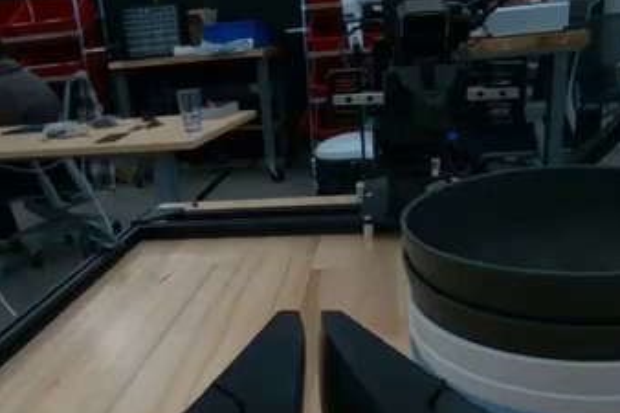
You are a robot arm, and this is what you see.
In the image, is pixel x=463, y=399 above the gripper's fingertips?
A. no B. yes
A
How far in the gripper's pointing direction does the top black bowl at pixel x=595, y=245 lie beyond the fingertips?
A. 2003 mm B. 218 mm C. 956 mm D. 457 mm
B
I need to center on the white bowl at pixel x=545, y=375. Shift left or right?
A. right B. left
A
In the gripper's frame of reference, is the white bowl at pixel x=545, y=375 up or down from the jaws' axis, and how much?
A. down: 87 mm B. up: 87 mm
A
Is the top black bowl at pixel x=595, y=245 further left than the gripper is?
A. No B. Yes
A
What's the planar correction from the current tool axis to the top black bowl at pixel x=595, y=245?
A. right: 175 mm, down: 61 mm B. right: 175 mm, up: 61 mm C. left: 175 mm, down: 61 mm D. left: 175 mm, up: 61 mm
A
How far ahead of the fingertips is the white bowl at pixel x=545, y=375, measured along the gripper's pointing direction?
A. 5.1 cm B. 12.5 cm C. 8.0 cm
B
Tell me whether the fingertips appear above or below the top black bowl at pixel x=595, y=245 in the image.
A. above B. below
B
